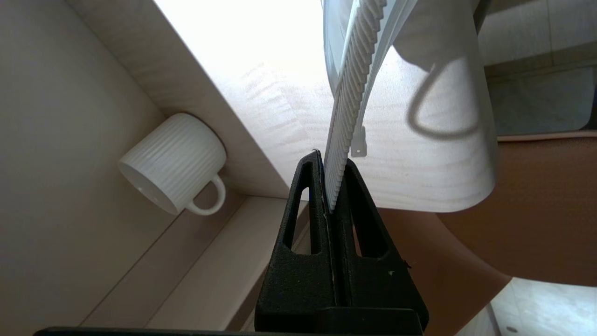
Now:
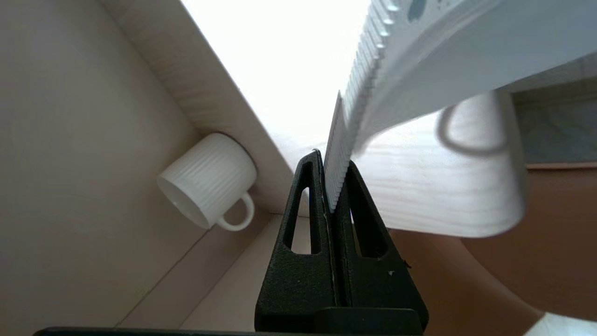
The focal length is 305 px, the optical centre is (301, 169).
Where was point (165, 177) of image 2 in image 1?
[126, 161]
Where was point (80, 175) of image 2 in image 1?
[30, 163]
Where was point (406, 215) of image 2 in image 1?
[380, 192]
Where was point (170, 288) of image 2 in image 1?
[141, 277]
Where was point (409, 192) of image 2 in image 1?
[382, 169]
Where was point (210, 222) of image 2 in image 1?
[178, 207]
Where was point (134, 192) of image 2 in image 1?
[94, 179]
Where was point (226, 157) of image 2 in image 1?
[192, 138]
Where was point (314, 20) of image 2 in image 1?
out of view
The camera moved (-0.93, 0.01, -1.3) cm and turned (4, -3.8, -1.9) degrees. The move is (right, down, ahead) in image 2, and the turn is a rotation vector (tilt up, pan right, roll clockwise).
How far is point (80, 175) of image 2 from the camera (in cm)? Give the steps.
In image 1: (30, 163)
Lens distortion: too large to triangulate
Depth ≈ 34.8 cm
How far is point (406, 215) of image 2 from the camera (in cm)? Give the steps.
In image 1: (380, 192)
Lens distortion: small
Corrected for the turn = (380, 192) rotated by (-4, 3.8, 1.9) degrees = (402, 217)
Parallax in x = 402 − 406 = -4 px, too small to triangulate
Depth ≈ 29.0 cm
